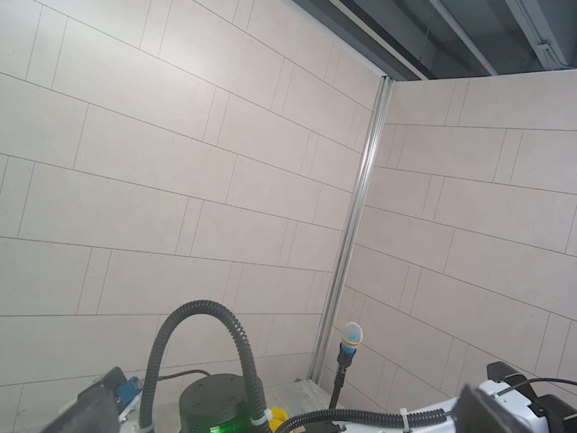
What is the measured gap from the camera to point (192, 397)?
31.1cm

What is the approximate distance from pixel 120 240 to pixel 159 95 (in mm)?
290

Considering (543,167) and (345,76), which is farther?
(345,76)

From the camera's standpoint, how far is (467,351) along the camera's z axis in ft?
2.893

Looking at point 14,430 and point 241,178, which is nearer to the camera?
point 14,430

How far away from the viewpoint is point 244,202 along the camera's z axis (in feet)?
2.959

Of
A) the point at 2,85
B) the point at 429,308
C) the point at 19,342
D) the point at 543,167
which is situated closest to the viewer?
the point at 2,85

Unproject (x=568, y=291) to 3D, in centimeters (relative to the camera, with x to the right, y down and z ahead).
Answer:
(58.1, 14.4, 75.9)

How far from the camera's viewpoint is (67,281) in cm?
70.7

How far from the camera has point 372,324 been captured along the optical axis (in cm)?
107.1

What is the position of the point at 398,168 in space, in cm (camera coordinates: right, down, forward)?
(32.6, -13.4, 106.9)

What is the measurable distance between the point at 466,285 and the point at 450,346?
14.6cm

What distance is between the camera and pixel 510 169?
859 mm

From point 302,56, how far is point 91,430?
3.107 ft

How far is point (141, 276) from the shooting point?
2.583 ft

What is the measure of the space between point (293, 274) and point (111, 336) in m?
0.479

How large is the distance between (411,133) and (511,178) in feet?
0.970

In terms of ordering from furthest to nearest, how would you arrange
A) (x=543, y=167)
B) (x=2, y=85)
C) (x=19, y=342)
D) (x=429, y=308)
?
1. (x=429, y=308)
2. (x=543, y=167)
3. (x=19, y=342)
4. (x=2, y=85)

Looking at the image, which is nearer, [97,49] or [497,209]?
[97,49]

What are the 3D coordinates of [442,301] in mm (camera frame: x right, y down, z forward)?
(393, 202, 938)

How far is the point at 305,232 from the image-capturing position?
3.426ft

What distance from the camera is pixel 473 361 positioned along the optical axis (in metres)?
0.872

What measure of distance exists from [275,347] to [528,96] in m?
0.896
